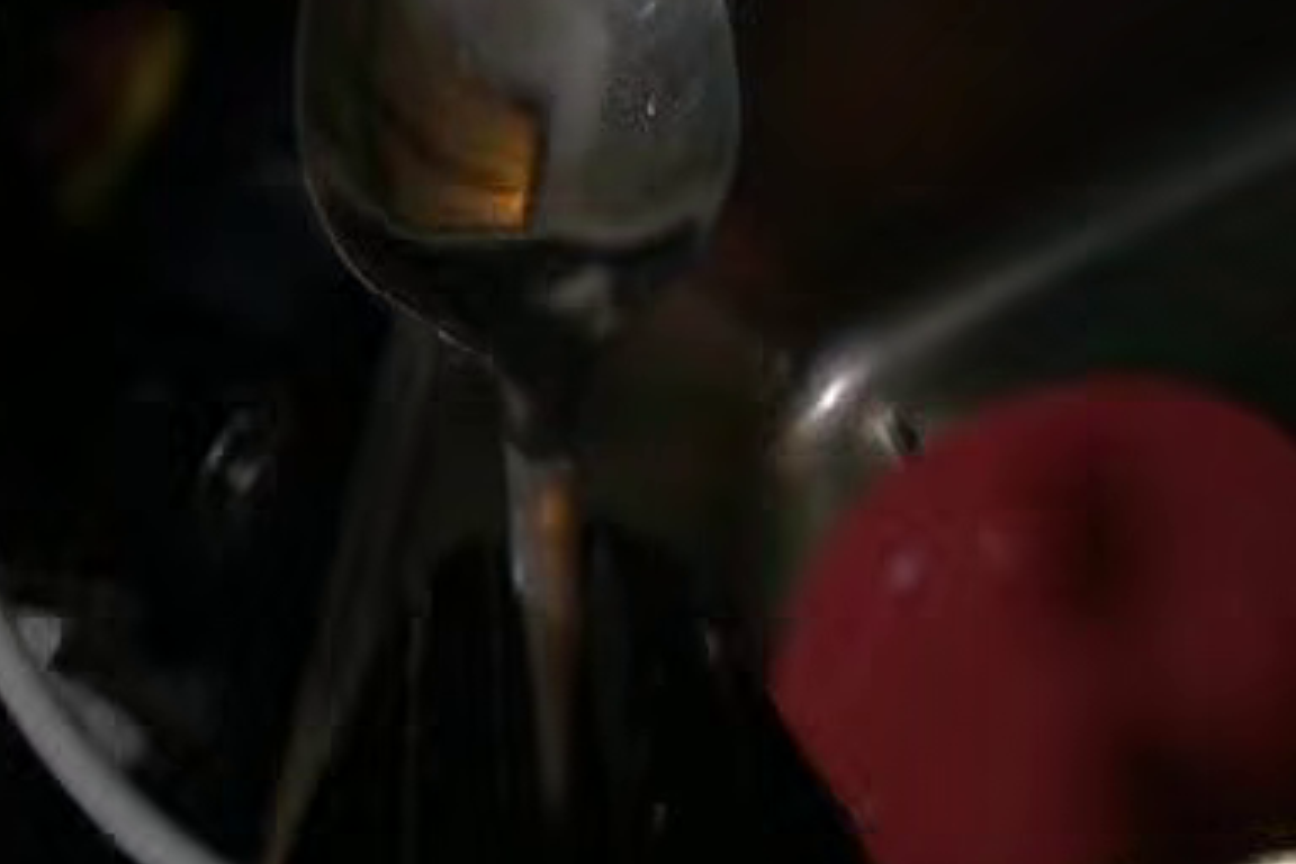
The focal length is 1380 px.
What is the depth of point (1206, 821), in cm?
38.0
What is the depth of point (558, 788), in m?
0.082
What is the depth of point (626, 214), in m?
0.120
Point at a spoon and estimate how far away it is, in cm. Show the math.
Location: (518, 75)
Opposite edges: (339, 248), (696, 248)
Size in the image = 696 - 339 = 357 px
Actual size: about 3.3 cm
Distance from the camera = focal length * actual size / size in the image = 1380 * 3.3 / 357 = 12.8 cm
